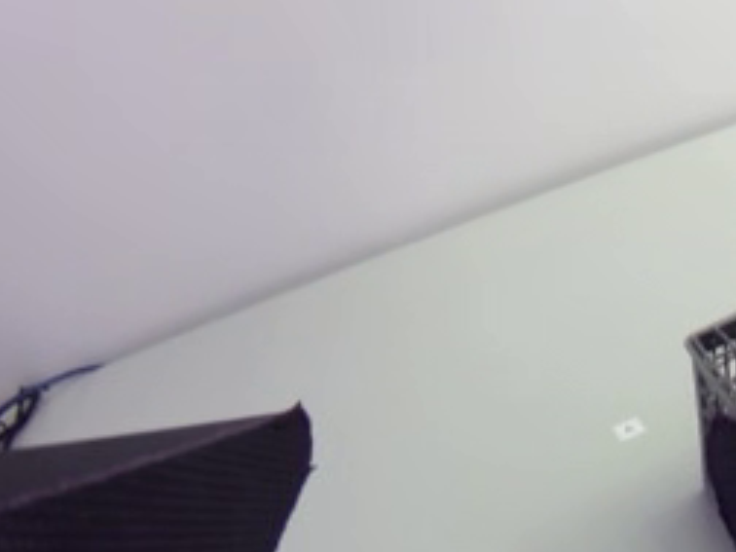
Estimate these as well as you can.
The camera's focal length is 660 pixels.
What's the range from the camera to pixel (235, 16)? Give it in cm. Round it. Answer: 61 centimetres
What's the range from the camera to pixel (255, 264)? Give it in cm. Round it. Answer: 73 centimetres
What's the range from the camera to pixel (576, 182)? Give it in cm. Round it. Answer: 72 centimetres
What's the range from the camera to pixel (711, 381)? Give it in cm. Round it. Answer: 28 centimetres
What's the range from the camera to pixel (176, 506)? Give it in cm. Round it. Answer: 7 centimetres
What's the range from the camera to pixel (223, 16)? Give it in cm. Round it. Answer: 61 centimetres
